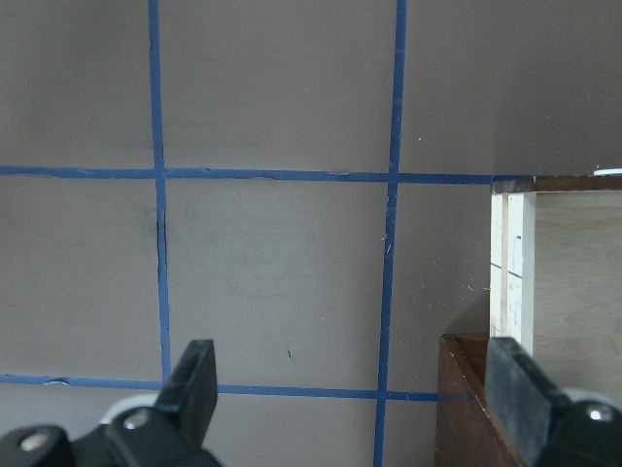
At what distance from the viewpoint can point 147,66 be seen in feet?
1.47

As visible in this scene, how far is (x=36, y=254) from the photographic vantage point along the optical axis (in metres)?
0.48

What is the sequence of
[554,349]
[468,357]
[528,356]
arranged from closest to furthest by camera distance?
[528,356], [554,349], [468,357]

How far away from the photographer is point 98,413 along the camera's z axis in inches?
20.21

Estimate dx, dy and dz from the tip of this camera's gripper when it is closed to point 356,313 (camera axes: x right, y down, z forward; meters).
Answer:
(0.028, 0.047, 0.322)

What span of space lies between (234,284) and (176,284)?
63 millimetres

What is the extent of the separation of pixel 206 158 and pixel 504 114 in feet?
0.98

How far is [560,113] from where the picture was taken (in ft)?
1.44

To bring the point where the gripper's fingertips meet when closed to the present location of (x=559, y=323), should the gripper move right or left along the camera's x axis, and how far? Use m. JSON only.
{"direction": "right", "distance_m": 0.175}

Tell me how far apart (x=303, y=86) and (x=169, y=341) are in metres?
0.30

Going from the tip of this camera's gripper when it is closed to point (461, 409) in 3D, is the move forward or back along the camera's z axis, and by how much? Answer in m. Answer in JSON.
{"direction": "forward", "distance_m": 0.245}

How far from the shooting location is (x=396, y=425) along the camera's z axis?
501 mm

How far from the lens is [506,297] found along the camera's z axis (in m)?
0.33

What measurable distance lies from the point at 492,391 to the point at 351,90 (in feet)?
1.18

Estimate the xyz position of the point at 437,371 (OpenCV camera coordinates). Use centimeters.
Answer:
(12.8, 14.9, 48.8)

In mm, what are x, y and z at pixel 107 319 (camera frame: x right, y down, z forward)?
(-230, 95, 494)

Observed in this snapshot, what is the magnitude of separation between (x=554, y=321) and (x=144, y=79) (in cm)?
42.9

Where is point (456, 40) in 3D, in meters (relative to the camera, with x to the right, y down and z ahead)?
(0.131, -0.182, 0.432)

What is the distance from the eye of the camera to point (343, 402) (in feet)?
1.64

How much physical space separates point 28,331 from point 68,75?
279 mm

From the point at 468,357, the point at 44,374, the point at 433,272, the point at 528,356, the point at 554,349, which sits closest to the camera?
the point at 528,356

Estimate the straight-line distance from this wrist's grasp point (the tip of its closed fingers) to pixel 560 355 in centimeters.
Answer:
26.9

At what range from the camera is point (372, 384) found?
49.4cm

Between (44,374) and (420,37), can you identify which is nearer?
(420,37)

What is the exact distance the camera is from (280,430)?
508mm

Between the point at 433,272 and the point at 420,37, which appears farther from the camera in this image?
the point at 433,272

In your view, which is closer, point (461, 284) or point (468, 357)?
point (468, 357)
